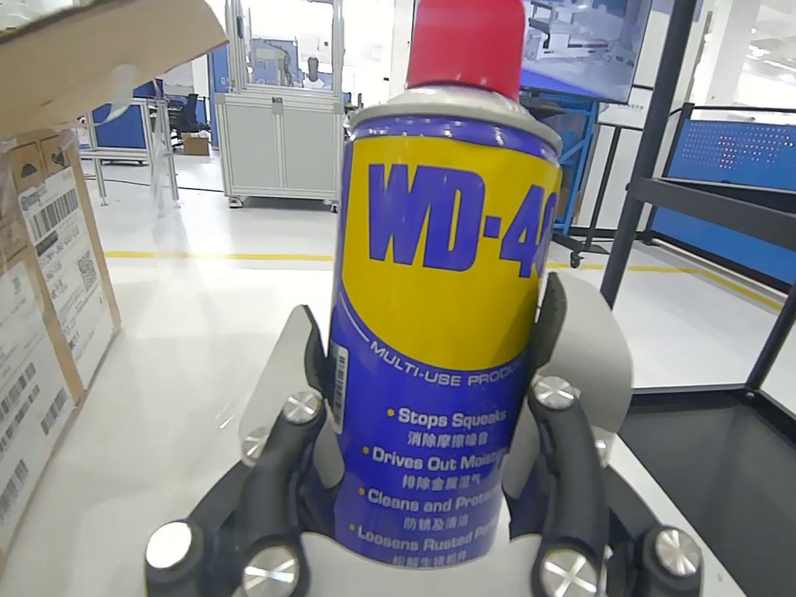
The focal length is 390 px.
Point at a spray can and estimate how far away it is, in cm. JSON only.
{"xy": [451, 174], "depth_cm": 8.3}
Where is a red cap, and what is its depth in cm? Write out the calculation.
Location: (469, 27)
Endpoints: (414, 29), (522, 42)
Span in the image = √((522 − 414)² + (42 − 29)²) = 109 px
Physical span ≈ 2.7 cm
Distance from the camera = focal length × physical span ÷ span in the image = 390 × 2.7 ÷ 109 = 9.7 cm
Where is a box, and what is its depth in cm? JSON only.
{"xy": [20, 309], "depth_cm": 18.8}
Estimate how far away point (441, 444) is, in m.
0.095
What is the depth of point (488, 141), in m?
0.082
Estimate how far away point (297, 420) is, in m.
0.083
